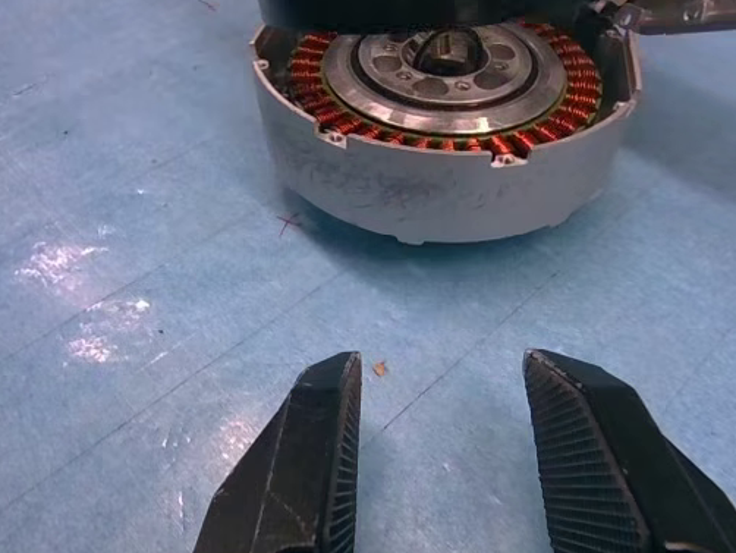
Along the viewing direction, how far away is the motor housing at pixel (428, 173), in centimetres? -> Approximately 11.4 centimetres.
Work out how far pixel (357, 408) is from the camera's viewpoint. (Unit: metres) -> I'd say 0.092 metres.
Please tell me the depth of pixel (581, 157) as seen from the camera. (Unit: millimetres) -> About 121 millimetres.
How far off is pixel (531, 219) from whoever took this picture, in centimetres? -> Somewhere near 12.6 centimetres.
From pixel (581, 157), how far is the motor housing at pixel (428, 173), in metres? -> 0.034 metres
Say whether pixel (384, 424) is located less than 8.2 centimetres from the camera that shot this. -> No.
